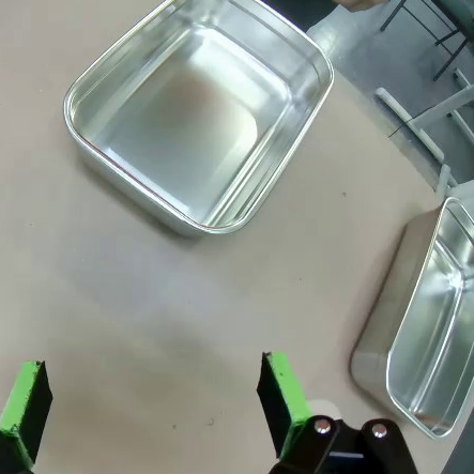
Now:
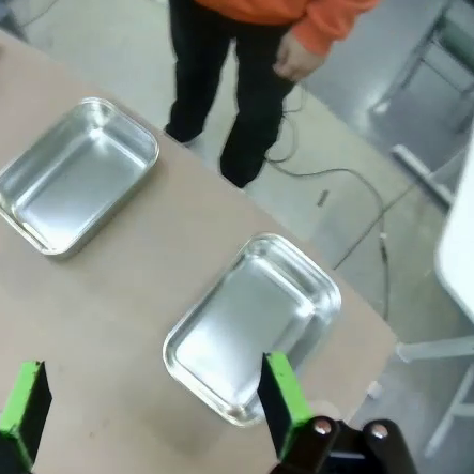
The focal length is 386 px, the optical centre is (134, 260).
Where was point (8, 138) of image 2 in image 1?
[51, 33]
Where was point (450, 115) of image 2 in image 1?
[425, 62]
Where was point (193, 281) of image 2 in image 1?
[367, 259]
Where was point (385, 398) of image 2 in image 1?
hidden
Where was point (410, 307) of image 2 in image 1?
hidden
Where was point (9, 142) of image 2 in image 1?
[55, 39]
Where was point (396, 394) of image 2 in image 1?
hidden
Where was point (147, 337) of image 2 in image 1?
[325, 346]
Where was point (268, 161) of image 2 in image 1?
hidden
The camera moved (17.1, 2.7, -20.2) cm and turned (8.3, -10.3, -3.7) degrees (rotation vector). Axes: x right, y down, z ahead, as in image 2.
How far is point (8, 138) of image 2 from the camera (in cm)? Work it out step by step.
Match in image 1: (51, 33)
Lens distortion: too large to triangulate
Depth ≈ 49.9 cm
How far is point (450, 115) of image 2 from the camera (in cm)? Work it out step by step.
Match in image 1: (425, 62)
Lens distortion: too large to triangulate
Depth ≈ 151.6 cm
